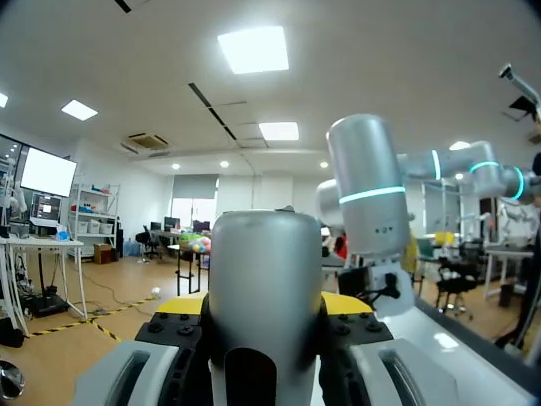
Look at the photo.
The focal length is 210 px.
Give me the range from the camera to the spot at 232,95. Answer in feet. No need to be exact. Its depth is about 8 ft.
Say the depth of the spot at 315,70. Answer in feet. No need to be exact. 6 ft.
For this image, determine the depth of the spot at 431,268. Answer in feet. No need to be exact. Depth: 9 ft.
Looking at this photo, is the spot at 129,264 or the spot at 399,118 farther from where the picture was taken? Probably the spot at 129,264.
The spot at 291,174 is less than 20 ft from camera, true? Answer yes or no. Yes.
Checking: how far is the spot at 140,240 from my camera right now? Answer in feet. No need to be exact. Its depth is about 14 ft.
